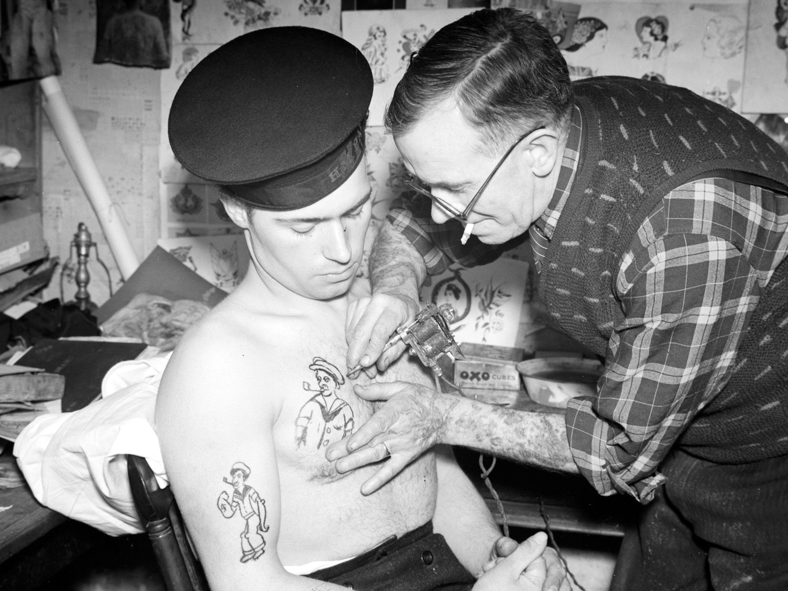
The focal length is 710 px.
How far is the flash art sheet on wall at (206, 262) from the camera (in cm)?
250.4
